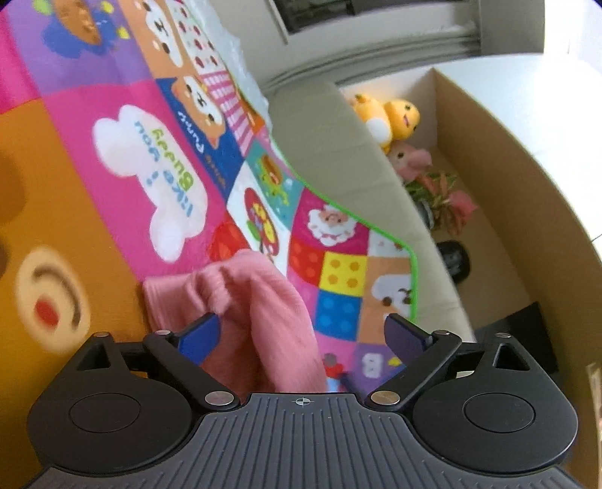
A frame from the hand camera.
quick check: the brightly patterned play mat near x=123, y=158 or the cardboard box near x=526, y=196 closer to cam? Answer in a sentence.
Between the brightly patterned play mat near x=123, y=158 and the cardboard box near x=526, y=196, the one more in the foreground is the brightly patterned play mat.
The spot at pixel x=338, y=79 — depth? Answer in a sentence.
The photo places the spot at pixel x=338, y=79 at a depth of 171.1 centimeters.
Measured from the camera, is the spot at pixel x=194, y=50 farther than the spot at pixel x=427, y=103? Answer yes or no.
no
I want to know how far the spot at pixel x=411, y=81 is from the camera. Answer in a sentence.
The range from the camera to the spot at pixel x=411, y=81 is 116.9 centimeters.
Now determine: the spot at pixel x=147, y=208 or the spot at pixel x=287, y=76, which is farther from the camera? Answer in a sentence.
Comparing the spot at pixel x=287, y=76 and the spot at pixel x=147, y=208, the more distant object is the spot at pixel x=287, y=76.
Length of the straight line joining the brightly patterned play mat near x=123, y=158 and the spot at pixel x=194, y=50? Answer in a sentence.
Measured point to point, the brightly patterned play mat near x=123, y=158 and the spot at pixel x=194, y=50 are 40.4 centimeters apart.
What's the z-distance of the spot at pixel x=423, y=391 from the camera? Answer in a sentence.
By my estimate, the spot at pixel x=423, y=391 is 6.5 centimeters from the camera.
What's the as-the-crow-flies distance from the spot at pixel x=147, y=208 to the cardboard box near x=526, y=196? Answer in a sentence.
Going straight from the spot at pixel x=147, y=208 to the cardboard box near x=526, y=196 covers 117.5 centimeters.
